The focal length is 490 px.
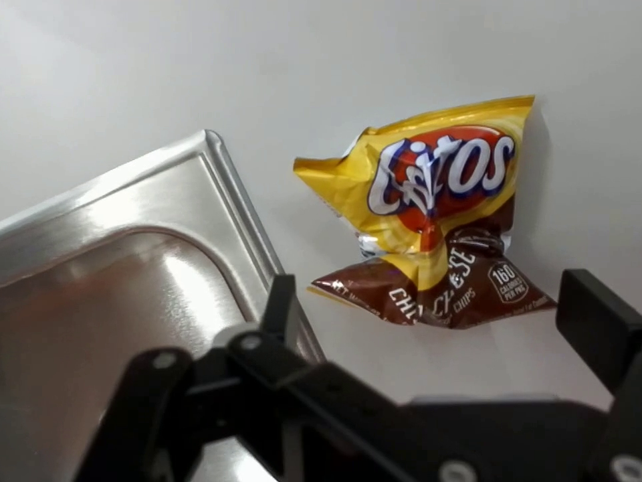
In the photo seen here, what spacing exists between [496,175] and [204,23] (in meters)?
0.16

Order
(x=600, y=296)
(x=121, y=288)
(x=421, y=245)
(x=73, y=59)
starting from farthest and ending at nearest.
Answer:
(x=121, y=288), (x=73, y=59), (x=421, y=245), (x=600, y=296)

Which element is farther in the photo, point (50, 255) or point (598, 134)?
point (50, 255)

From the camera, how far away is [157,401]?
0.315 feet

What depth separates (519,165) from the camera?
0.829ft

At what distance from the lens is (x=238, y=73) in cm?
25.5

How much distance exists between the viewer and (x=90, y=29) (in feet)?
0.84

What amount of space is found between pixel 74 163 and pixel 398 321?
20.0 centimetres

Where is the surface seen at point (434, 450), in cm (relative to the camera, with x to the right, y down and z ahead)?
(1.7, 3.1, 7.3)

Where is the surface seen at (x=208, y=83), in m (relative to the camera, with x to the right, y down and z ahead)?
(-0.059, -0.082, 0.258)

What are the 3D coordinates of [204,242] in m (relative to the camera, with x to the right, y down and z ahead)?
(-0.067, 0.001, 0.284)

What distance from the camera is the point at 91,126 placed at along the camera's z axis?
27.2cm

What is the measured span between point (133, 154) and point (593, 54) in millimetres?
242

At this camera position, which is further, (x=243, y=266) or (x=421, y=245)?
(x=243, y=266)

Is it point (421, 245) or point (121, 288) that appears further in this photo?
point (121, 288)

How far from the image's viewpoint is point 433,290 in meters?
0.21

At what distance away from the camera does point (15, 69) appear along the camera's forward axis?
0.27m

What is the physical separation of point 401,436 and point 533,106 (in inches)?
8.48

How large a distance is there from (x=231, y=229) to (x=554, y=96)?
183mm

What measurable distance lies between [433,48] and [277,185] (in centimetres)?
10.6

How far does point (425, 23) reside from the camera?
0.24 meters

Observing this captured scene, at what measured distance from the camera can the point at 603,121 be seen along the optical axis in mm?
242

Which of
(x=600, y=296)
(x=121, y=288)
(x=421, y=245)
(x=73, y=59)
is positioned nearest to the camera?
(x=600, y=296)
